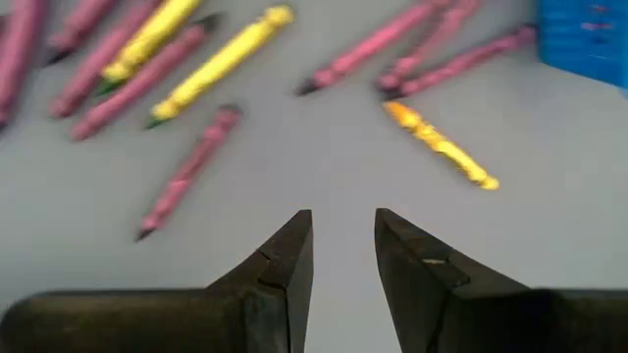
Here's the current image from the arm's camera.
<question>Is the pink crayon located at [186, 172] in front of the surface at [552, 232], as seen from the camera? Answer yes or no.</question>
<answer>yes</answer>
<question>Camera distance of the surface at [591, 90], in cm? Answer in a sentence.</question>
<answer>Looking through the camera, the surface at [591, 90] is about 20.2 centimetres away.</answer>
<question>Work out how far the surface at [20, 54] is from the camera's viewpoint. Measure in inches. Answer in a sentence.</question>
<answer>Along the camera's viewing axis, the surface at [20, 54] is 5.4 inches out.</answer>
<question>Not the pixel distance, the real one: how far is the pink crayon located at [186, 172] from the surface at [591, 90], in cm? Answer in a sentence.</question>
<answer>distance from the pink crayon located at [186, 172] to the surface at [591, 90] is roughly 25.2 centimetres</answer>
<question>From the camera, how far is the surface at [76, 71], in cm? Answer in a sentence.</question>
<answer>The surface at [76, 71] lies at roughly 14.9 centimetres from the camera.</answer>
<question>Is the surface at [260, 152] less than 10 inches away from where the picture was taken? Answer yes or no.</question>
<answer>yes</answer>
